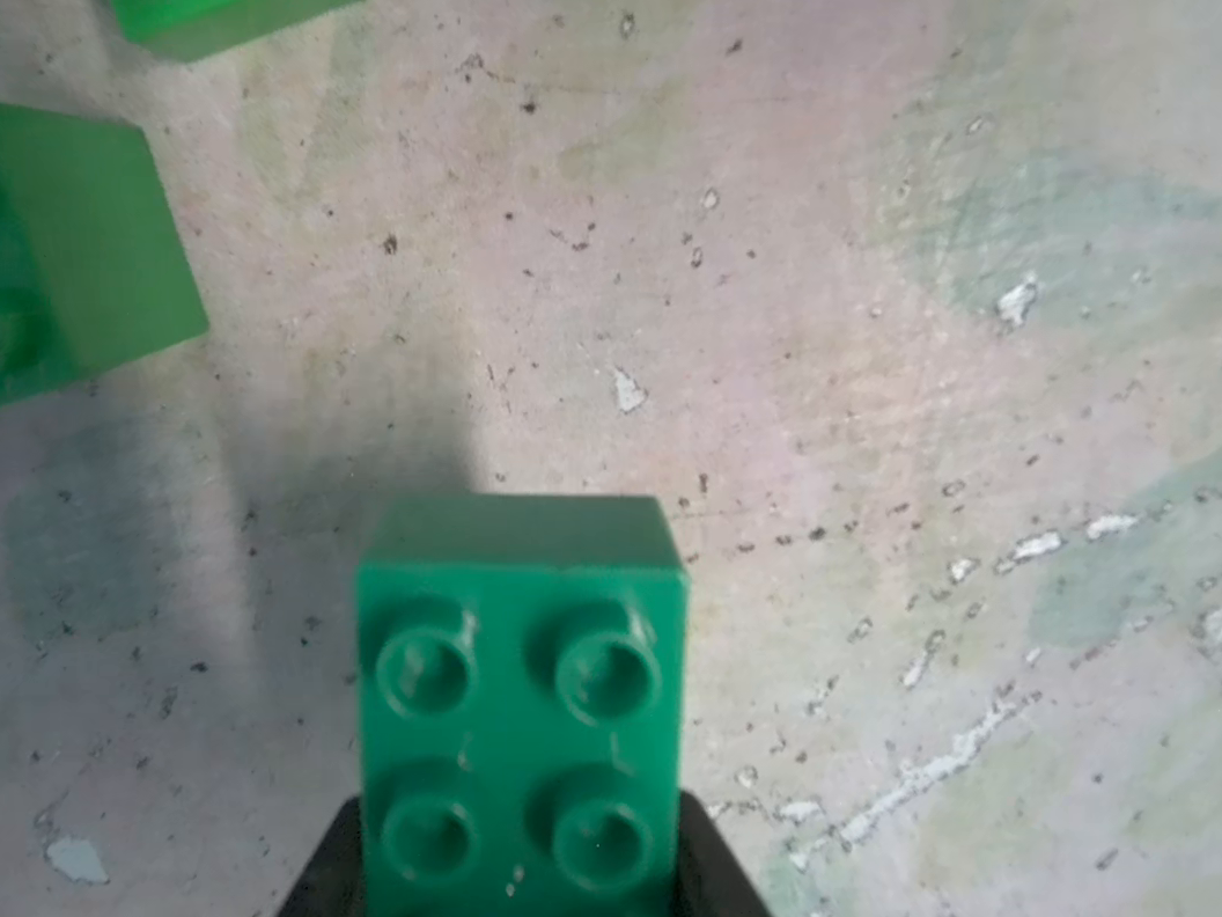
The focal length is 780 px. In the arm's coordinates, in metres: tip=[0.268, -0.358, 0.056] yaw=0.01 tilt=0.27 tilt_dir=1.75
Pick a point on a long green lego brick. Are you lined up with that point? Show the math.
Long green lego brick: at (522, 739)
Spot straight below the gripper: (519, 806)
Error right in the picture ≈ 0.001 m
Error up in the picture ≈ 0.022 m
Picture right, in the arm's axes = (cos(yaw), sin(yaw)) = (cos(0.01), sin(0.01)) = (1.000, 0.010)
Picture up, in the arm's axes = (-sin(yaw), cos(yaw)) = (-0.010, 1.000)
Move = error right × picture right + error up × picture up = 0.001 × (1.000, 0.010) + 0.022 × (-0.010, 1.000) = (0.001, 0.022) m
Target = tip + move = (0.268, -0.358) + (0.001, 0.022) = (0.269, -0.336) m
Length of the move = √(0.001² + 0.022²) = 0.022 m
Lined up (within 0.02 m)? 0.022 ≥ 0.02, so no
